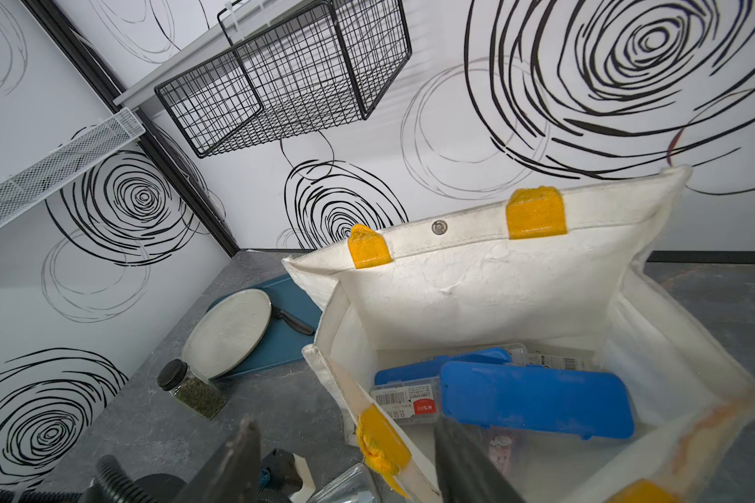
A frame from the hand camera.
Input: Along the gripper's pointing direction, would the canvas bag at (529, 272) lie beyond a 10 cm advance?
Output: yes
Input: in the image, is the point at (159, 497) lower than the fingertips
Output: yes
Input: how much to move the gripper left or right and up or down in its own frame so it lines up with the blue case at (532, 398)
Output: right by 16.2 cm, down by 13.0 cm
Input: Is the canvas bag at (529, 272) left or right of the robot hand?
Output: right
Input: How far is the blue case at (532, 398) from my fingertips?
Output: 24.2 cm
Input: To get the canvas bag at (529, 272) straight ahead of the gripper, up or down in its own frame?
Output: down
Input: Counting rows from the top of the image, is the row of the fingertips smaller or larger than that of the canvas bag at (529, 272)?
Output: larger
